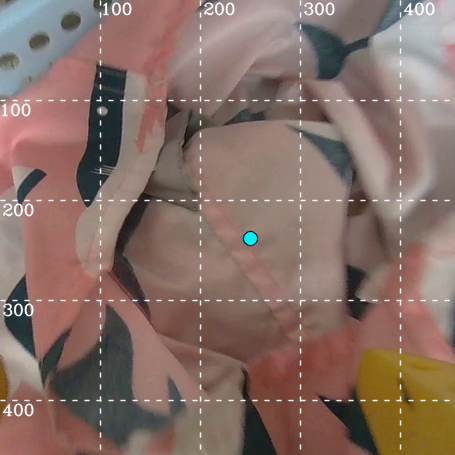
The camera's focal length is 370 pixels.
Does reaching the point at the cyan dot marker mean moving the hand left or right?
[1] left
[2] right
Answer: 2
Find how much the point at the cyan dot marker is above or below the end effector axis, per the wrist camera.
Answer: 0.013 meters up
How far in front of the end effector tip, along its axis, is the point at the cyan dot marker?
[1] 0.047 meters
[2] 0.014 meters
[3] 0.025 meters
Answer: 1
